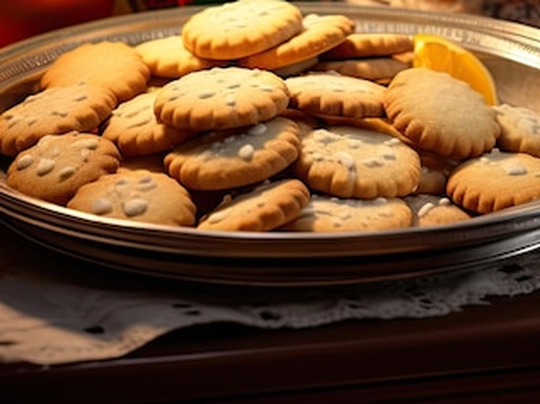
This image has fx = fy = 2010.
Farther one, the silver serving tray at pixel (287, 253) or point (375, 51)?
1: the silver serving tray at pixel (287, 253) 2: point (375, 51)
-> 2
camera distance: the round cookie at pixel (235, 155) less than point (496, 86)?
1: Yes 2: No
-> 1
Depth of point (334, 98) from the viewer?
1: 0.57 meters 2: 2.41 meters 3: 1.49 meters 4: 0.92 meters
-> 4
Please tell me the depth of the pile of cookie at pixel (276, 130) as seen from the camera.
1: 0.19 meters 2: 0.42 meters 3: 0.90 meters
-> 3
